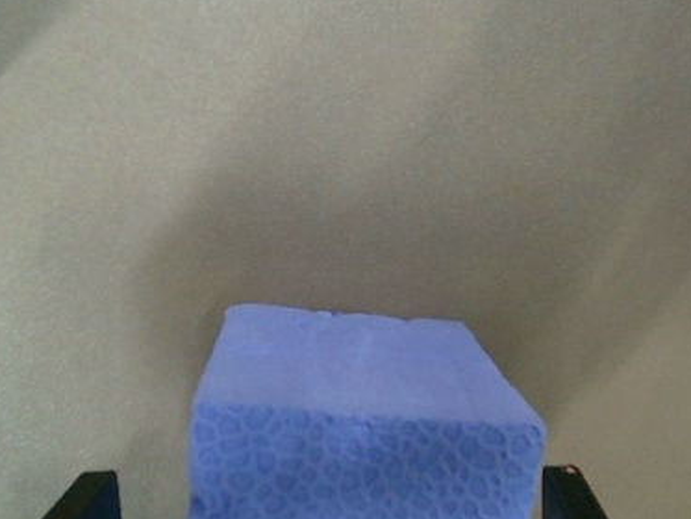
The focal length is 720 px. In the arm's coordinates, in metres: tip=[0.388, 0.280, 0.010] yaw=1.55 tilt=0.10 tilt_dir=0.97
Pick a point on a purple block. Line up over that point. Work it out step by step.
Purple block: pixel (362, 508)
Where the gripper would land: (333, 475)
Gap right in the picture ≈ 0.005 m
Gap up in the picture ≈ 0.020 m (as if seen from straight overhead; perspective puts the point's pixel below the landing spot)
Picture right, in the arm's axes = (cos(yaw), sin(yaw)) = (cos(1.55), sin(1.55)) = (0.021, 1.000)
Picture up, in the arm's axes = (-sin(yaw), cos(yaw)) = (-1.000, 0.021)
Move = gap right × picture right + gap up × picture up = 0.005 × (0.021, 1.000) + 0.020 × (-1.000, 0.021) = (-0.020, 0.005) m
Target = tip + move = (0.388, 0.280) + (-0.020, 0.005) = (0.368, 0.285) m
Length of the move = √((-0.020)² + 0.005²) = 0.021 m
Lined up before moving (within 0.02 m)? 0.021 ≥ 0.02, so no
